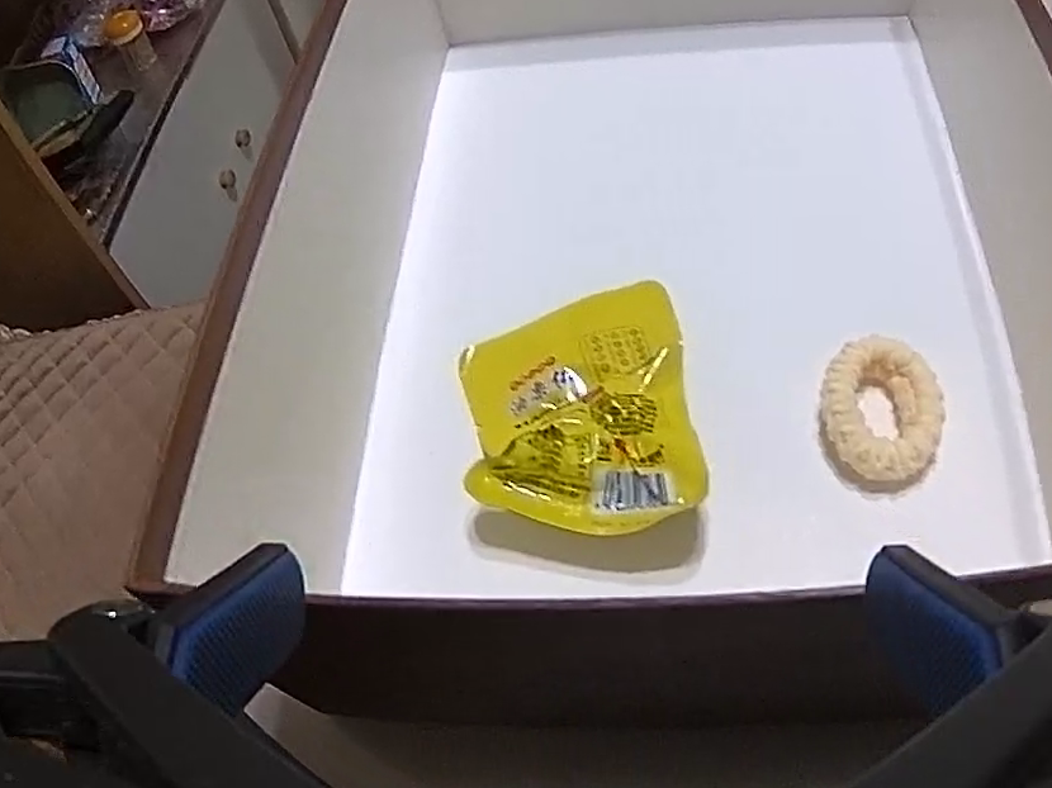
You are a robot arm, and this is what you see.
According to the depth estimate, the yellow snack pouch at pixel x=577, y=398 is 13.0 inches from the camera.
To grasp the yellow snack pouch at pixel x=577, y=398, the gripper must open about 3.0 inches.
